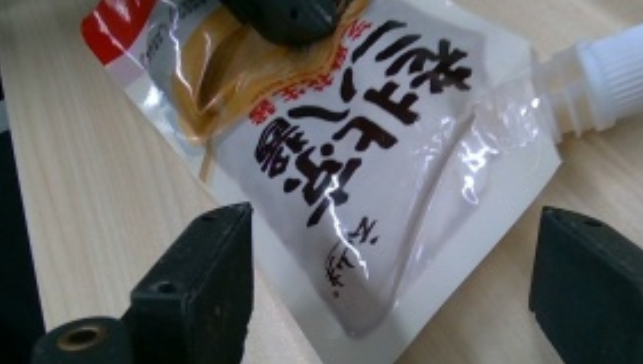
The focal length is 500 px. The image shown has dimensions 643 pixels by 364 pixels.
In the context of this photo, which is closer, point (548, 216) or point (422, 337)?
point (548, 216)

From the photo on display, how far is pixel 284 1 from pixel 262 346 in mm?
95

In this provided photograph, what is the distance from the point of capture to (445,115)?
0.365 feet

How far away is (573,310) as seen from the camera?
0.252 ft

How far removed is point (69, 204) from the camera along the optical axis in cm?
18.6

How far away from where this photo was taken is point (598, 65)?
102 millimetres

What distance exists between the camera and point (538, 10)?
14.0 cm

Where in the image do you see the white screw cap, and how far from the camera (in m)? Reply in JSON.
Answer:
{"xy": [628, 67], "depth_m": 0.100}

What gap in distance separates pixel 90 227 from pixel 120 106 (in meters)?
0.05

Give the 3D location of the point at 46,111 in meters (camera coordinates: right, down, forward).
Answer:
(-0.118, -0.030, 0.219)

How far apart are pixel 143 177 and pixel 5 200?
0.11 metres

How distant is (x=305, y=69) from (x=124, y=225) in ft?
0.27

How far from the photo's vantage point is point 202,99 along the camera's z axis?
15.3 cm

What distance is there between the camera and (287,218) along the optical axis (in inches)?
4.92

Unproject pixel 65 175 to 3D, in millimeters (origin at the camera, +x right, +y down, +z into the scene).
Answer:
(-98, -2, 195)

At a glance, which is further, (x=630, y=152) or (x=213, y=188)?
(x=213, y=188)

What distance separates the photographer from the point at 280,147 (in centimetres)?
13.0

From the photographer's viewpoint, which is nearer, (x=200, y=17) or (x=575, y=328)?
(x=575, y=328)
